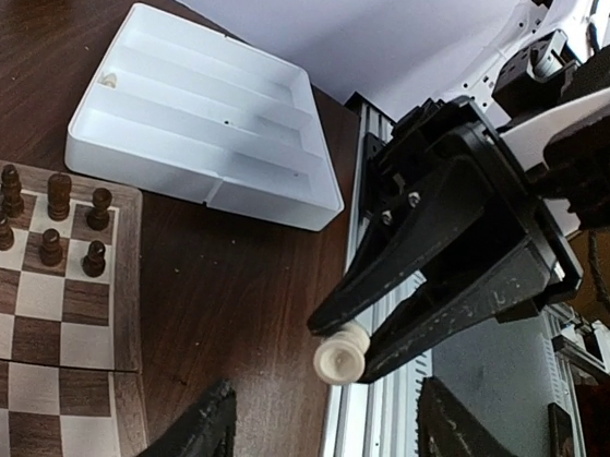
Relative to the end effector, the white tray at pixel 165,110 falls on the left.
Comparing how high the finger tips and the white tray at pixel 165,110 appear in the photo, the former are lower.
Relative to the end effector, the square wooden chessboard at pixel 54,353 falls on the left.
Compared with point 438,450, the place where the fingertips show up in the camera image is higher.
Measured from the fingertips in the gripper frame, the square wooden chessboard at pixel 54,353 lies 157 millimeters left, 57 millimeters down and 47 millimeters forward.
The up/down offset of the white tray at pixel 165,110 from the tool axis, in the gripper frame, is 36 millimeters up.
